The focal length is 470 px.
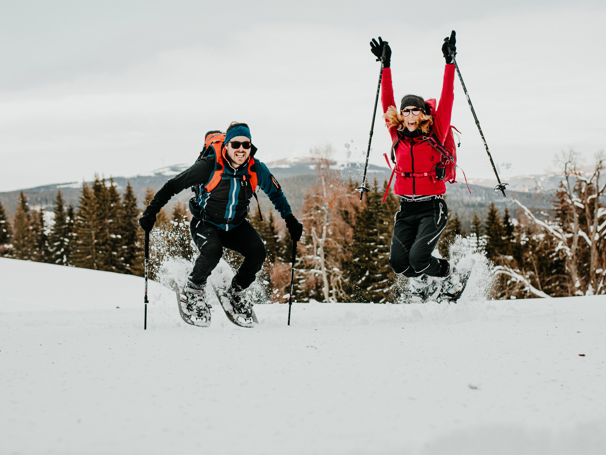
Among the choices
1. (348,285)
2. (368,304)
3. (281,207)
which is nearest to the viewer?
(281,207)

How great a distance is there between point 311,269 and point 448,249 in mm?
15988

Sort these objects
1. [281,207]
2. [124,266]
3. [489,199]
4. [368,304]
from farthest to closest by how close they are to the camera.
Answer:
[489,199], [124,266], [368,304], [281,207]

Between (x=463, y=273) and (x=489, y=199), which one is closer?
(x=463, y=273)

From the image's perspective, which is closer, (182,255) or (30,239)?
(182,255)

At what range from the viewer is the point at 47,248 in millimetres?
50595

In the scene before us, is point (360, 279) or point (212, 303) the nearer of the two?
point (212, 303)

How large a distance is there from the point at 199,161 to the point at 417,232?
2.48 m

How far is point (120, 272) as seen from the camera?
37.1m

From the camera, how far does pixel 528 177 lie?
16.9 m

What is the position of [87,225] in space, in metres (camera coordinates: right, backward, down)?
(-17.23, -38.83, -0.14)

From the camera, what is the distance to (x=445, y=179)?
512 cm

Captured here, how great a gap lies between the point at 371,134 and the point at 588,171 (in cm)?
1924

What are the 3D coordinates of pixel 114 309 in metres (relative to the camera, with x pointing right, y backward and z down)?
(-2.76, -7.07, 1.20)

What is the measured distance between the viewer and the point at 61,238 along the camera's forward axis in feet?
151

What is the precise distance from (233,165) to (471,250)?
3.42 meters

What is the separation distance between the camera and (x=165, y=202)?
183 inches

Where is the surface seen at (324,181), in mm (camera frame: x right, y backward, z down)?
(947, -20371, -1962)

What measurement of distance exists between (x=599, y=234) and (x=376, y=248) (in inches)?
392

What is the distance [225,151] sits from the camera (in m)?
4.61

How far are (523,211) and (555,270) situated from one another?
13395mm

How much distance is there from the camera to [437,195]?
5.24 metres

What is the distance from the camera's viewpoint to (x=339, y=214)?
2123 centimetres
